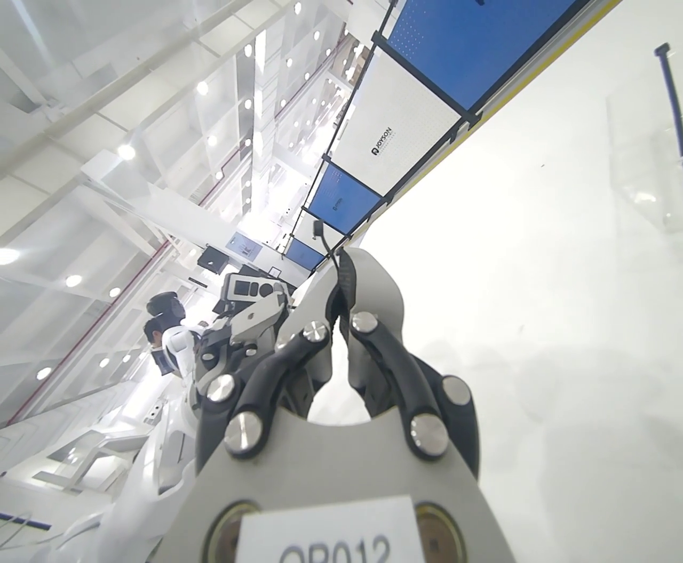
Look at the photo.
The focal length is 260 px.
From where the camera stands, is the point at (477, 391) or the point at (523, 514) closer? The point at (523, 514)
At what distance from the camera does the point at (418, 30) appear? 1.77m
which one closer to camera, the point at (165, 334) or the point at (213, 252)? The point at (165, 334)
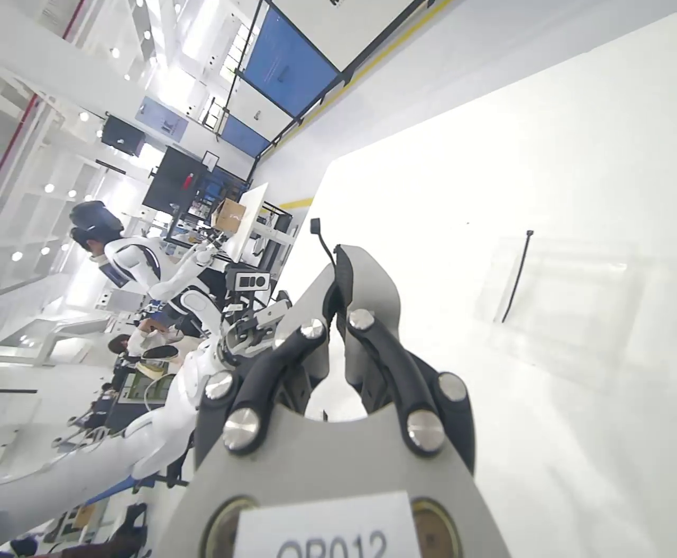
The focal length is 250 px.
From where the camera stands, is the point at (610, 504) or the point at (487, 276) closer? The point at (610, 504)
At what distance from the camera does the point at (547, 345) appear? 0.22m
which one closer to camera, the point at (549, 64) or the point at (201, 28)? The point at (549, 64)
